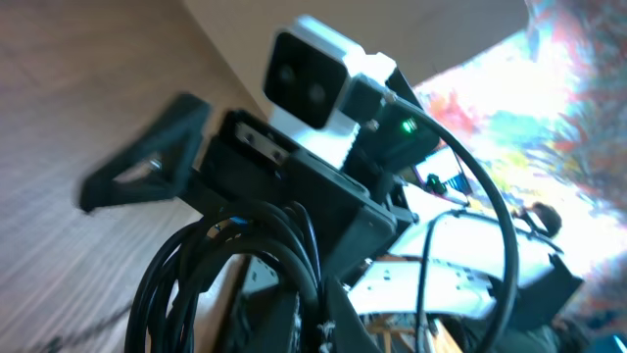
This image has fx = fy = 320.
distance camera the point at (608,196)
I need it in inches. 92.3 inches, roughly.
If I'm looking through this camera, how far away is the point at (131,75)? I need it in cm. 48.2 centimeters, roughly.
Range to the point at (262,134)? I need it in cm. Estimated at 18.8 centimeters.
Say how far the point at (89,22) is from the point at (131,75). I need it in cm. The distance is about 8.7 centimeters.
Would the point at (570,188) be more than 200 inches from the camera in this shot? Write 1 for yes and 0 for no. 0
